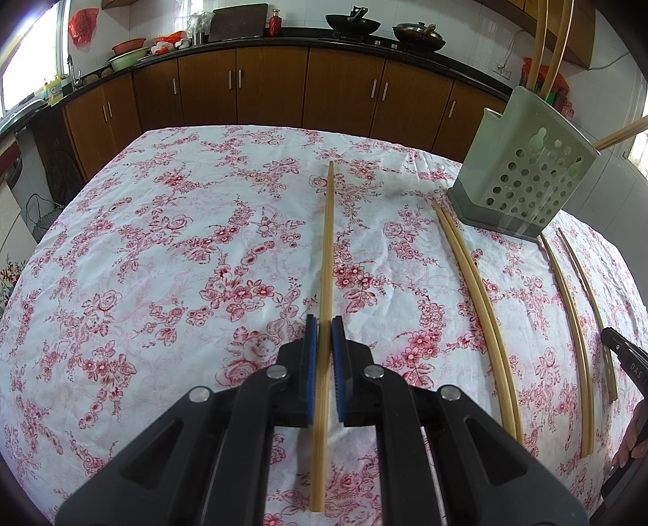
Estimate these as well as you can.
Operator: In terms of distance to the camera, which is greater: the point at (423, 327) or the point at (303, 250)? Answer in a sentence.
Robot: The more distant is the point at (303, 250).
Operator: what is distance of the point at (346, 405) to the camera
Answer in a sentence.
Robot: I'd say 6.5 cm.
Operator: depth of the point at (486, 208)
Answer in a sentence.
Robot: The depth is 18.8 cm.
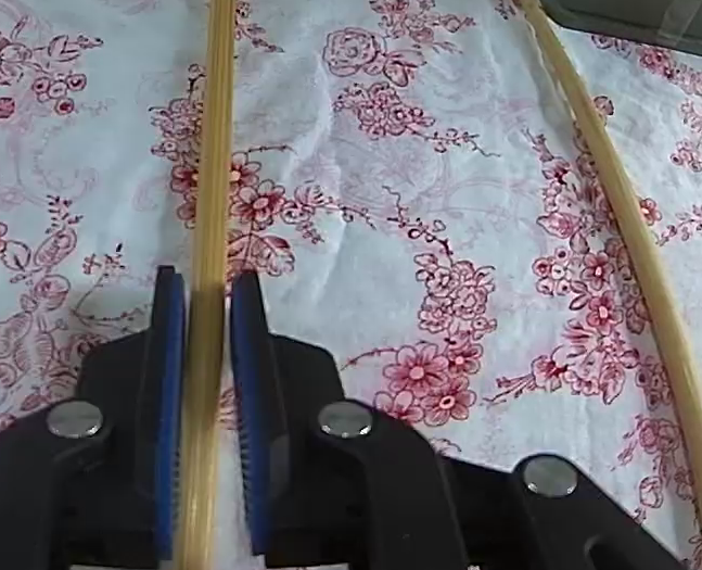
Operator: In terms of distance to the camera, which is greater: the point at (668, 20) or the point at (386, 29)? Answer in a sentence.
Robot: The more distant is the point at (668, 20).
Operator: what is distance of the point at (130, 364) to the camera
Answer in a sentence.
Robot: I'd say 9.2 cm.
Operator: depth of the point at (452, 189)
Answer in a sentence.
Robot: The depth is 15.6 cm.
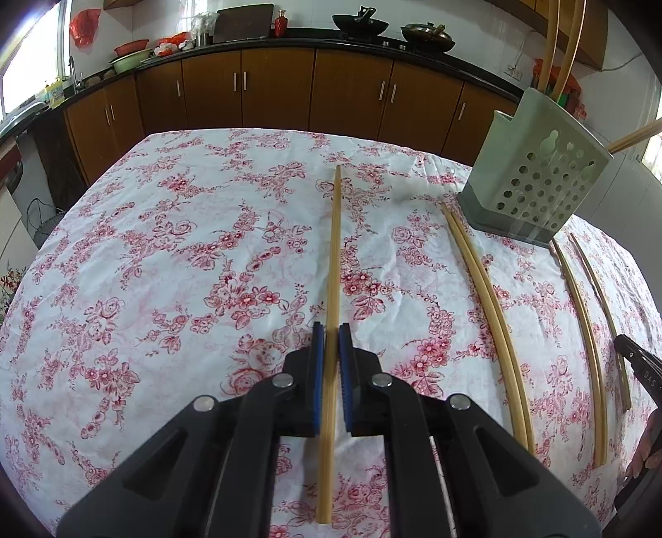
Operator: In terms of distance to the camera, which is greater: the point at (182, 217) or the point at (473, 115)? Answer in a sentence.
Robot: The more distant is the point at (473, 115).
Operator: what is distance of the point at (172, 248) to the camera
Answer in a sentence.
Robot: I'd say 14.7 cm.
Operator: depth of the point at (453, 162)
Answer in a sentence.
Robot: The depth is 28.6 cm.
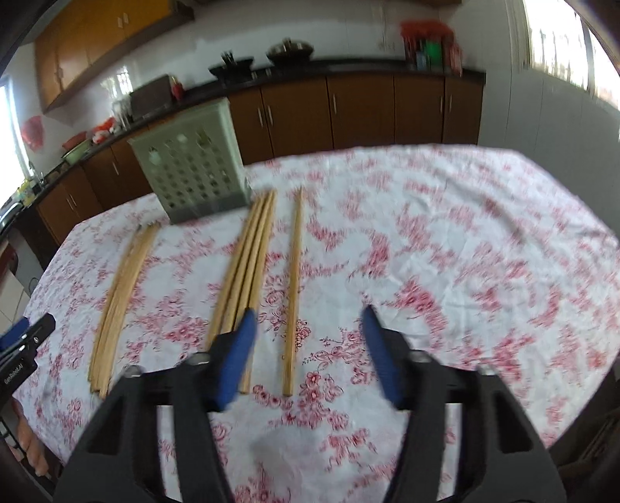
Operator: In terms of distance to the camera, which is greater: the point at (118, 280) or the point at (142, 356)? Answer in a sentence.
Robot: The more distant is the point at (118, 280).
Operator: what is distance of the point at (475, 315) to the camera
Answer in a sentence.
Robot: I'd say 15.1 cm.
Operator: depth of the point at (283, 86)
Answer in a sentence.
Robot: The depth is 106.4 cm.
